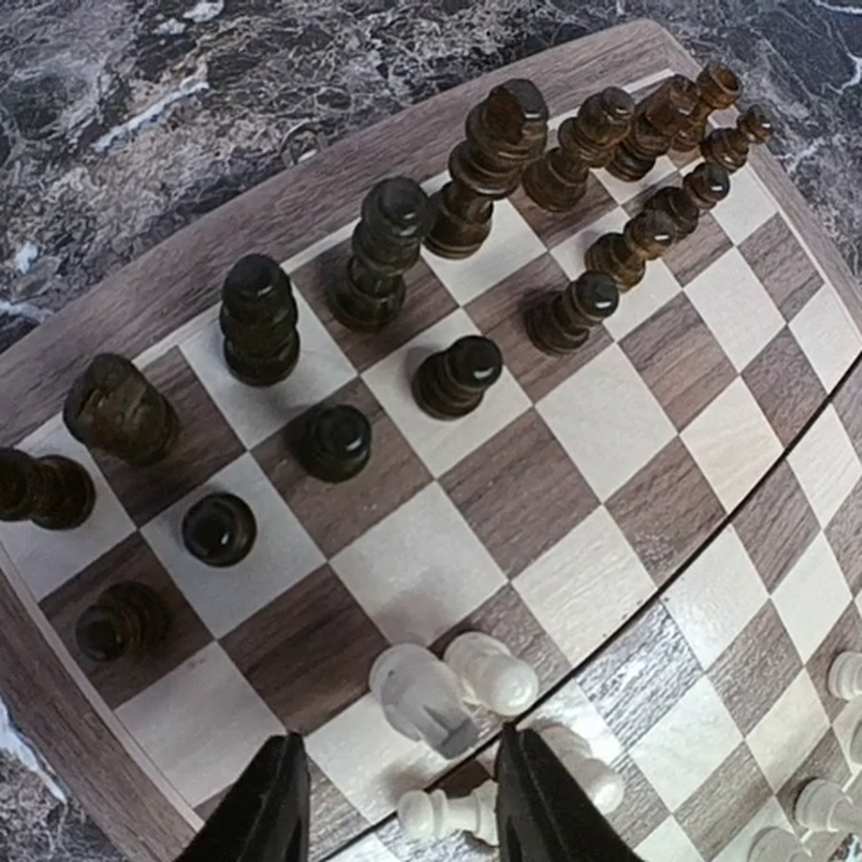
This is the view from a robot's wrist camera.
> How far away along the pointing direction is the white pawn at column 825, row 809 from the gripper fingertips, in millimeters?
13
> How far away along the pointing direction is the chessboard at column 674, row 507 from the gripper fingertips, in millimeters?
66
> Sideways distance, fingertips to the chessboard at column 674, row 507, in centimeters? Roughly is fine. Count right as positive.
7
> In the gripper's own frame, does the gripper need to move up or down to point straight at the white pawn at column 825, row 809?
down
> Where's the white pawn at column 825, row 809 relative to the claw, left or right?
right
